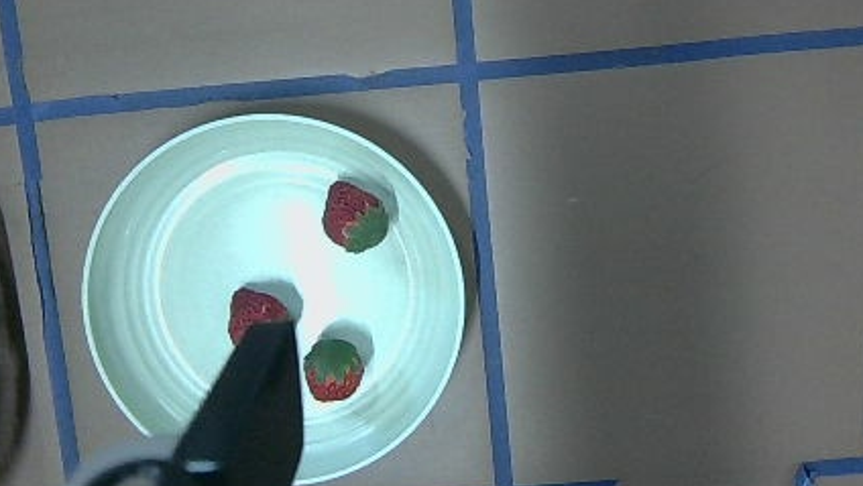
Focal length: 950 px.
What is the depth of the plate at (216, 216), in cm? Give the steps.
Real span ≈ 19.8 cm
Opposite edges: (95, 232), (457, 349)
Span in pixels = √((457 - 95)² + (349 - 232)²) = 380 px
Distance from the camera = focal length · real span / span in pixels = 950 · 19.8 / 380 = 49.5 cm
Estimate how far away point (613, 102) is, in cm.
50.2
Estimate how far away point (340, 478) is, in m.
0.526
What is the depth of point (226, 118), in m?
0.487
